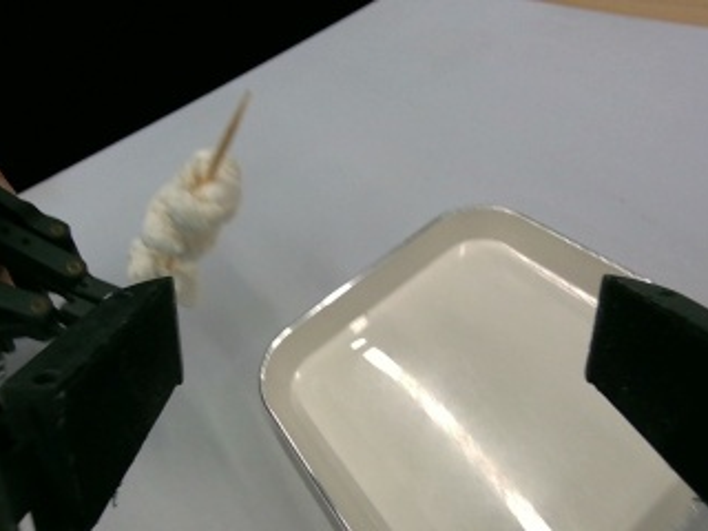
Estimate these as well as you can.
* **distance camera to the point at 226,361:** 0.249 m
* **the white square tray @ 492,366 depth:** 0.208 m
* **the point at 235,264 z-depth:** 0.300 m
* **closer: the point at 3,277 or the point at 501,125:** the point at 3,277
* **the point at 328,507 camera range:** 0.175 m
